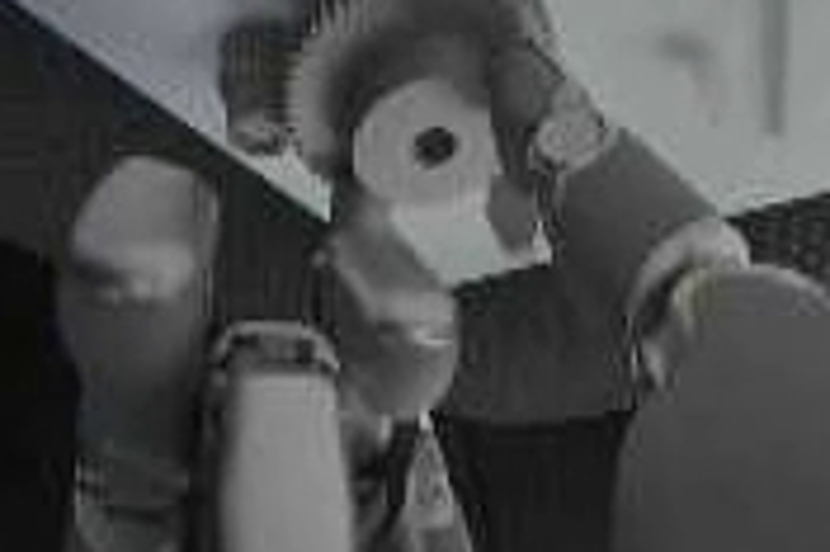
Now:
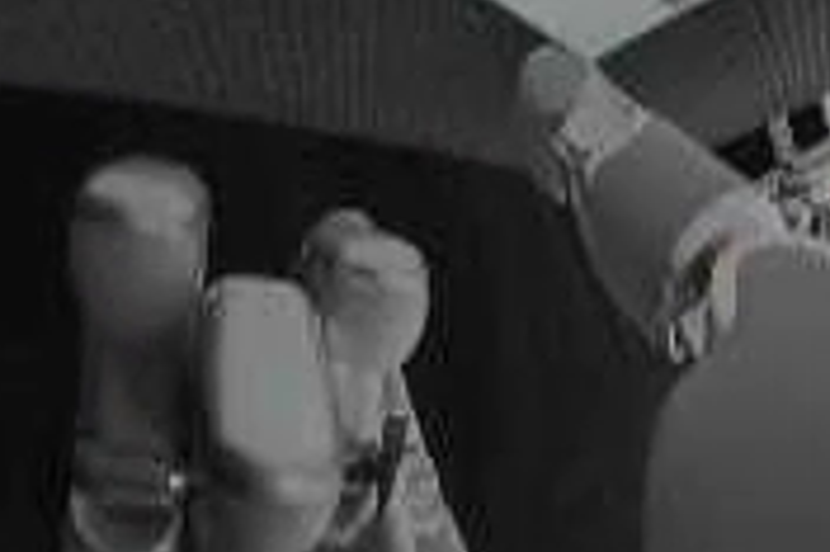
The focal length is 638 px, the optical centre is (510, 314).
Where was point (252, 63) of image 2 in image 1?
out of view
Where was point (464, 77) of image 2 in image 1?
[256, 267]
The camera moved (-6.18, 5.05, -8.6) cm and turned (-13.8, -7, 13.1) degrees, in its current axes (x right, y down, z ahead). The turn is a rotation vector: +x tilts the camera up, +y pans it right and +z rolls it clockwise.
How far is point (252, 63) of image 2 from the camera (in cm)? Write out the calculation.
In image 1: out of view, so can't triangulate
Estimated depth ≈ 26.2 cm
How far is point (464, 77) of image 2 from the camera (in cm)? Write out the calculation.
In image 1: (256, 267)
Lens distortion: too large to triangulate
Estimated depth ≈ 36.0 cm
